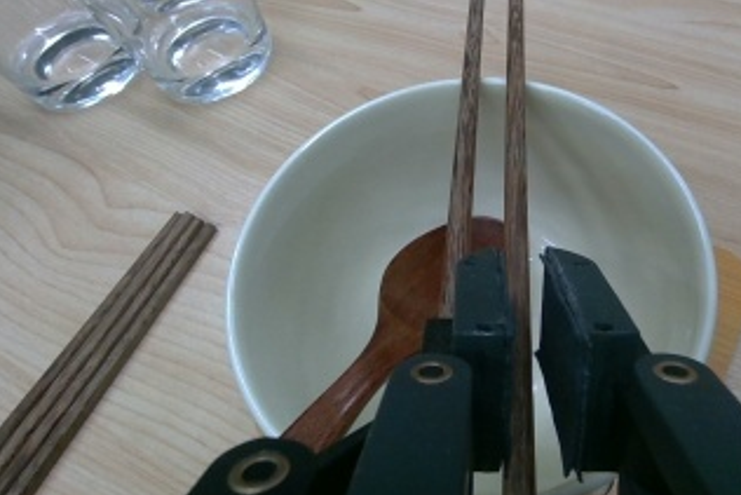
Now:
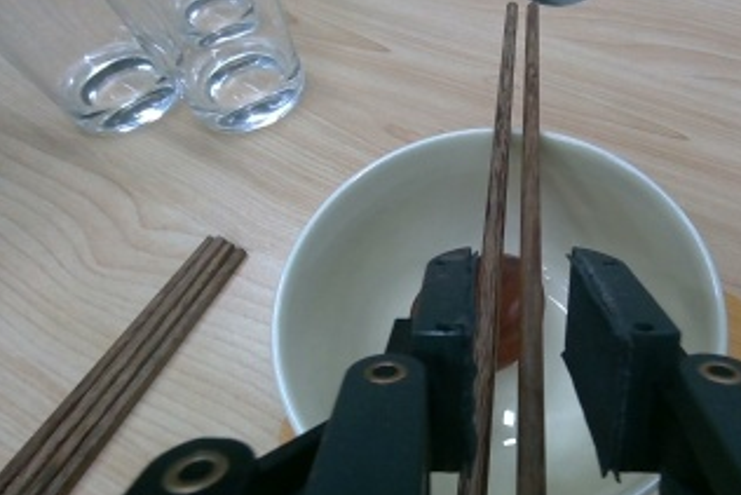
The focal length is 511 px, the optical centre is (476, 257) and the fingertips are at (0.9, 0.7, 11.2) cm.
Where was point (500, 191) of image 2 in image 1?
[468, 144]
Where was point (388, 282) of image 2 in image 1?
[357, 252]
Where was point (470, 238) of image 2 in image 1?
[444, 201]
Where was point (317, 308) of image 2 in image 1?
[281, 283]
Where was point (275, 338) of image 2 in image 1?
[230, 317]
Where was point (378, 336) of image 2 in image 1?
[348, 310]
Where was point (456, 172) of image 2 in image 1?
[423, 129]
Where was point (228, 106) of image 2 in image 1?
[193, 75]
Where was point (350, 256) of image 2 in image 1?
[313, 225]
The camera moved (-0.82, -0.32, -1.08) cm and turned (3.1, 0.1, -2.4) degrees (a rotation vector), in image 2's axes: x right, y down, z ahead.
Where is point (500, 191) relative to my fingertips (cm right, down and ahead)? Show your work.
Match in image 1: (468, 144)
Lens distortion: small
Corrected for the turn = (468, 144) rotated by (-3.1, -0.1, 2.4) degrees = (471, 172)
Disparity in x = 471 − 500 = -29 px
Pixels from centre = 471 − 476 = -5 px
Depth = (focal length × move right − pixels from centre × move ahead) ÷ disparity = (511 × (-0.82) − (-5) × (-1.08)) ÷ (-29) = (-419.02 − 5.4) ÷ (-29) = -424.42 ÷ (-29) = 14.6 cm
Right of the camera = (x − centre x) × depth ÷ focal length = (500 − 476) × 14.6 ÷ 511 = 0.7 cm
Down from the camera = (y − centre y) × depth ÷ focal length = (191 − 257) × 14.6 ÷ 511 = -1.9 cm
From the fingertips = (right, down, depth) − fingertips = (0.7, -1.9, 14.6) − (0.9, 0.7, 11.2) = (-0.2, -2.6, 3.4) cm
Between the fingers? no
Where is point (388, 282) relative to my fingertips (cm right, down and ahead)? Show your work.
Match in image 1: (357, 252)
Lens distortion: small
Corrected for the turn = (357, 252) rotated by (-3.1, -0.1, 2.4) degrees = (356, 275)
Disparity in x = 356 − 388 = -32 px
Pixels from centre = 356 − 476 = -120 px
Depth = (focal length × move right − pixels from centre × move ahead) ÷ disparity = (511 × (-0.82) − (-120) × (-1.08)) ÷ (-32) = (-419.02 − 129.6) ÷ (-32) = -548.62 ÷ (-32) = 17.1 cm
Right of the camera = (x − centre x) × depth ÷ focal length = (388 − 476) × 17.1 ÷ 511 = -2.9 cm
Down from the camera = (y − centre y) × depth ÷ focal length = (282 − 257) × 17.1 ÷ 511 = 0.8 cm
From the fingertips = (right, down, depth) − fingertips = (-2.9, 0.8, 17.1) − (0.9, 0.7, 11.2) = (-3.8, 0.1, 5.9) cm
Between the fingers? no
